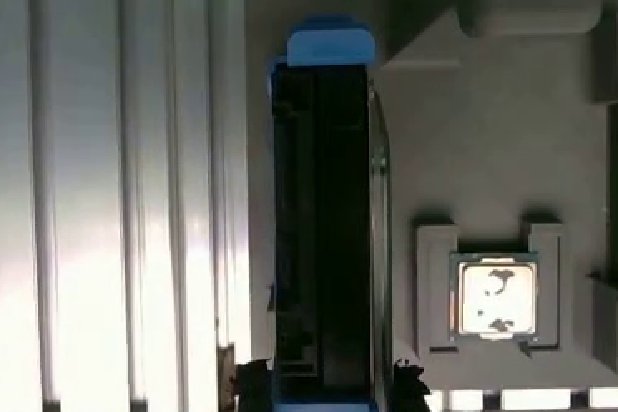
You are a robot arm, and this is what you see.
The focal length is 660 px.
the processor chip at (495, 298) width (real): 33 millimeters.
